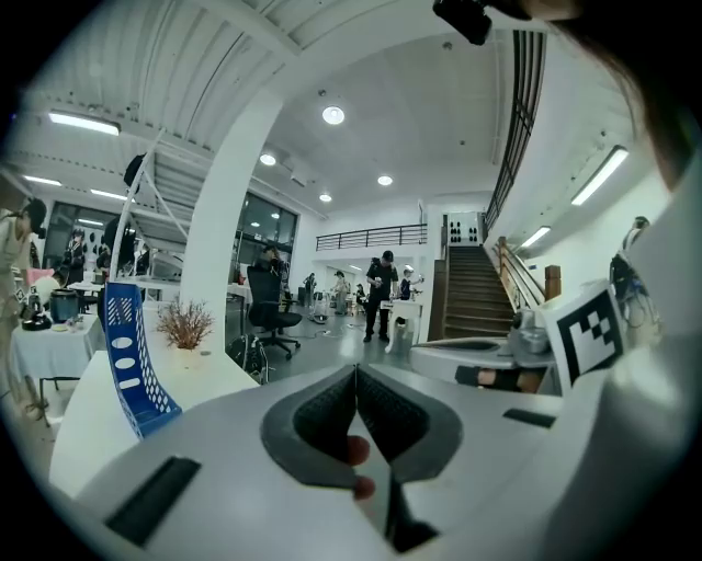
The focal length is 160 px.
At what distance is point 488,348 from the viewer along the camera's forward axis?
0.458 feet

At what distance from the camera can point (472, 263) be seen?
3839 millimetres

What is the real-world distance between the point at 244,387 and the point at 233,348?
0.692 metres

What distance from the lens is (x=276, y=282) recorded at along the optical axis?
2.148m

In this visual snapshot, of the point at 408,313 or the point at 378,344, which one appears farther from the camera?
the point at 378,344

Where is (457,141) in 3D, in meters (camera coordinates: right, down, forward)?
(3.235, -4.322, 3.705)

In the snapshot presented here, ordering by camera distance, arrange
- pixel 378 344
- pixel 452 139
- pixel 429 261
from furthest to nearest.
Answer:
pixel 452 139 → pixel 378 344 → pixel 429 261

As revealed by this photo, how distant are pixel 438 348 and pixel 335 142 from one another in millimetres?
6452

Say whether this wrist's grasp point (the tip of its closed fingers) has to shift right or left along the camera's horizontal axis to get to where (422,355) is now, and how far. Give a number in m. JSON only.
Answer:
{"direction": "right", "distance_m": 0.061}

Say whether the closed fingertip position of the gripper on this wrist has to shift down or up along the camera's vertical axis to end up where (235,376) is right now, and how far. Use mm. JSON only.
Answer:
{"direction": "down", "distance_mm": 301}

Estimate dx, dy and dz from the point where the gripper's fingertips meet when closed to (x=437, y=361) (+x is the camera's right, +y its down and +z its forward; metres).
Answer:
(0.069, 0.021, 0.025)

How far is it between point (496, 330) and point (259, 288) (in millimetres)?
3276

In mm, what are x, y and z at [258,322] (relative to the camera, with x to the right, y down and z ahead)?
(-1041, 460, 1639)

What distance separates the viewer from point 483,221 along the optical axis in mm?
4681

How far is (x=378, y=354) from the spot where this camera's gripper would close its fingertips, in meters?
2.338

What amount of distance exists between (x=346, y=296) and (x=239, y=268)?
4051 mm

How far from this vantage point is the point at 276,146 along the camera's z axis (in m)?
4.554

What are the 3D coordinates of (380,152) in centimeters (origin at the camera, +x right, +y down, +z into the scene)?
(90.9, -439.6, 480.0)

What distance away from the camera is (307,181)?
243.87 inches

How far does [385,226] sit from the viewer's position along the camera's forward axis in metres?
6.545

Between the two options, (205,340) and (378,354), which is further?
(378,354)

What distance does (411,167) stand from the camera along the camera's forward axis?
17.137ft

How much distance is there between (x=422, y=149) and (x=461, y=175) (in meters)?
1.741

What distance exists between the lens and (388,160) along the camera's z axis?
5082 millimetres

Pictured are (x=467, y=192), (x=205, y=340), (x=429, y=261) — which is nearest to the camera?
(x=205, y=340)

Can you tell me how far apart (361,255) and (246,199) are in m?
5.220

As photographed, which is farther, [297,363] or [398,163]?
[398,163]
